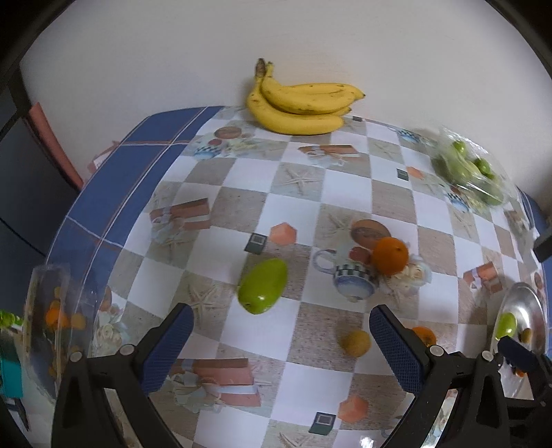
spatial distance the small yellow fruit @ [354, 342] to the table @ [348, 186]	0.192 metres
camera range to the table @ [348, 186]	0.264 metres
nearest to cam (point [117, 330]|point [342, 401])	point [342, 401]
